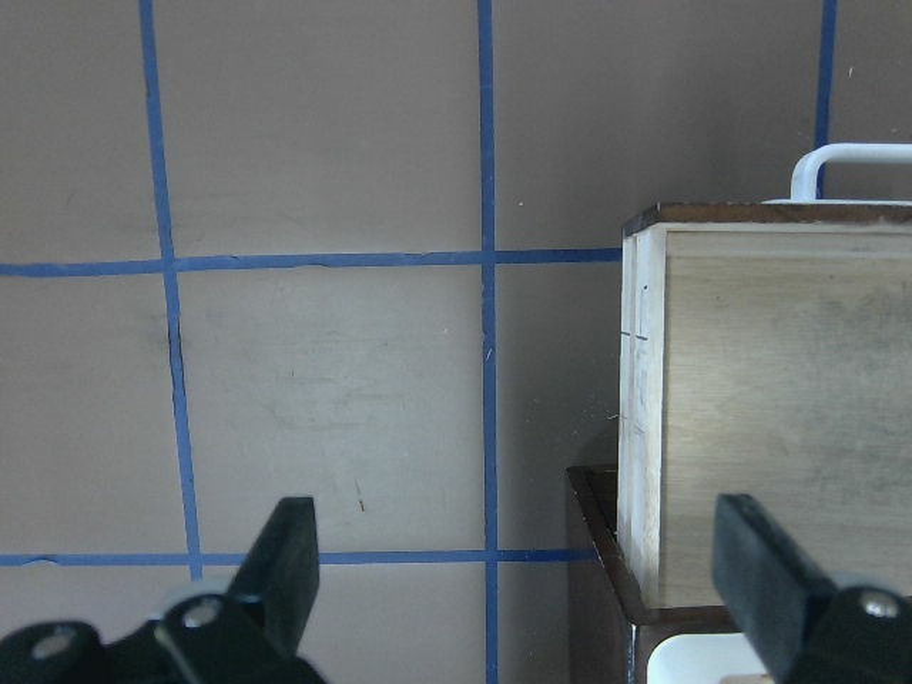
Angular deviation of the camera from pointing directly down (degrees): 9 degrees
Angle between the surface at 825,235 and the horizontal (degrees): 71 degrees
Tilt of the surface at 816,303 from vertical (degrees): 83 degrees
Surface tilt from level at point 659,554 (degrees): 57 degrees
